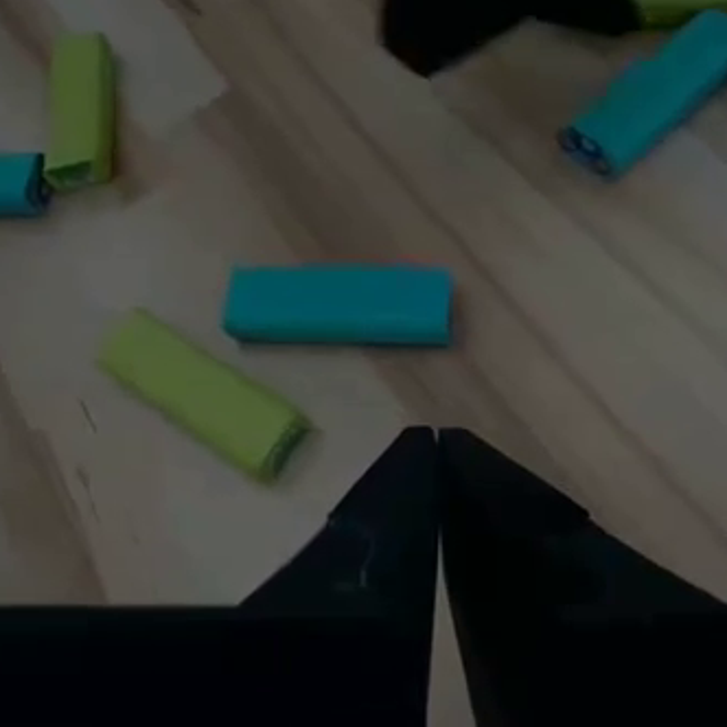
If the picture were rotated 90 degrees clockwise, would the yellow-green block at x=202, y=390 appear below or above the cyan block at x=336, y=303?

above

Measuring horizontal pixel position from the image's left edge, is the cyan block at x=336, y=303 farther from that edge than the yellow-green block at x=202, y=390?

yes

